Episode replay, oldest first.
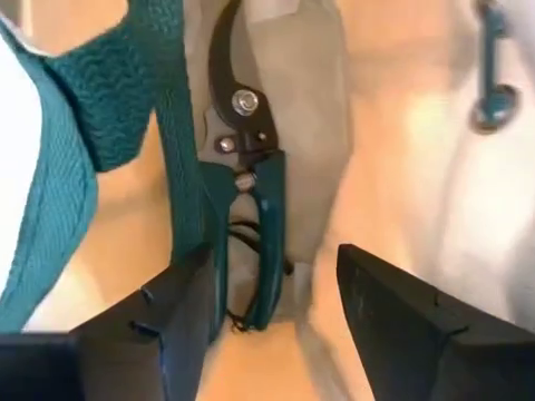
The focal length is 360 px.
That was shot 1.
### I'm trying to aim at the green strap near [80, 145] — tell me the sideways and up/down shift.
4.8 cm left / 3.8 cm up

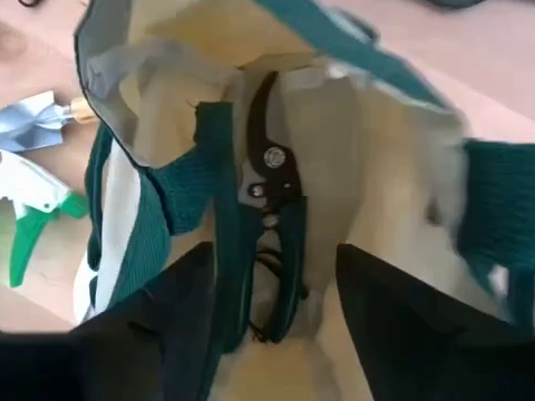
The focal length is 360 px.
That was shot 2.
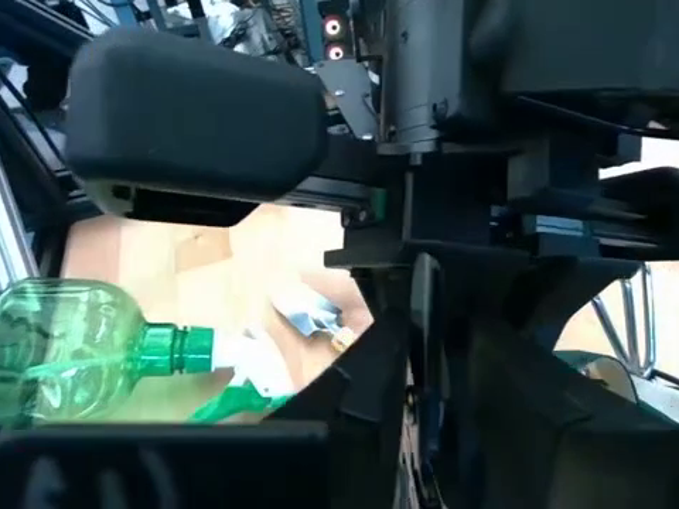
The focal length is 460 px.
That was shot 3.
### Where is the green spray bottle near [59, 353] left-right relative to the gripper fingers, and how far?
20.1 cm left

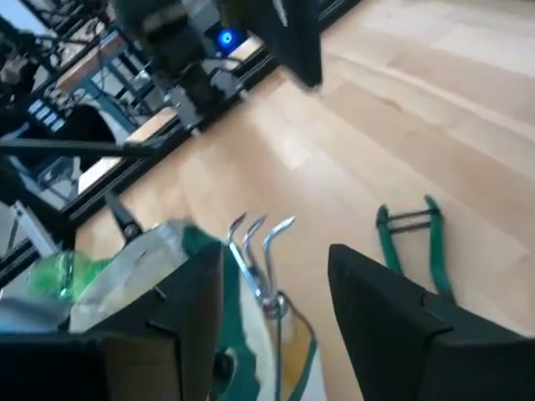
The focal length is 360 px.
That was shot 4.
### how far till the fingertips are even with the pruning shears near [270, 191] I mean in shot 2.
roughly 12.0 cm

